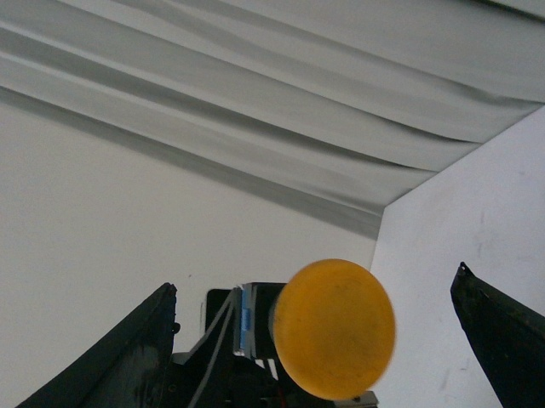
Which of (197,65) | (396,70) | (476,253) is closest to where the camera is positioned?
(396,70)

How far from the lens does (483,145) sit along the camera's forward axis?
21.82 inches

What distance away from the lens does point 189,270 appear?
2.664ft

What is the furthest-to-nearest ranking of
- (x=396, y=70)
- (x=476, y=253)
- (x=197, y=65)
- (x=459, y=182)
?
(x=459, y=182), (x=197, y=65), (x=476, y=253), (x=396, y=70)

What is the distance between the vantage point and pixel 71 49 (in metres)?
0.582

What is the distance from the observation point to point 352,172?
736 millimetres

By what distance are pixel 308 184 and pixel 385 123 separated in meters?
0.321

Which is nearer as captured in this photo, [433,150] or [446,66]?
[446,66]

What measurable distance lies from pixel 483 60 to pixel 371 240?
55.2 cm

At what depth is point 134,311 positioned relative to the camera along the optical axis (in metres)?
0.083

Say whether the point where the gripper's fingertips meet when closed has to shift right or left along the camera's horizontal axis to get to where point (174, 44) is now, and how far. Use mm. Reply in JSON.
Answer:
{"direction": "left", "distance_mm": 155}

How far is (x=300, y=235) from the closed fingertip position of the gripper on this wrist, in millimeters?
765

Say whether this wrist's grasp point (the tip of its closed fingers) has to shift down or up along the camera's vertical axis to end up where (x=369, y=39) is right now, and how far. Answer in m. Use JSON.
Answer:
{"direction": "up", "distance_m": 0.222}

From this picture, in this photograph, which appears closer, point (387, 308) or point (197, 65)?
point (387, 308)

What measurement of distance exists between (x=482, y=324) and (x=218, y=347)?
109 mm

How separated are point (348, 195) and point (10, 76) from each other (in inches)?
32.51

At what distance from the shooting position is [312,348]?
90 mm

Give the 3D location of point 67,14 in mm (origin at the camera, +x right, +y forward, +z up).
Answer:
(-309, 505, 293)

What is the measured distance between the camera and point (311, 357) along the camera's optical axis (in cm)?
8.9

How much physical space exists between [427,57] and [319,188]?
47.4 centimetres

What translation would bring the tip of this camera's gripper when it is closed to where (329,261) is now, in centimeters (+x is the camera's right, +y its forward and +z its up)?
(0.9, 0.0, 0.7)

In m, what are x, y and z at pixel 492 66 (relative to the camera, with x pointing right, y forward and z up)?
(0.259, 0.396, 0.167)

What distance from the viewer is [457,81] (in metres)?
0.429

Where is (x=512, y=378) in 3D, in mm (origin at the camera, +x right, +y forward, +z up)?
(56, 78, -40)

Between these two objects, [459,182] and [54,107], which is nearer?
[459,182]

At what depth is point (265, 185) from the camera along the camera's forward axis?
34.79 inches

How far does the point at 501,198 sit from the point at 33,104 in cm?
103.1
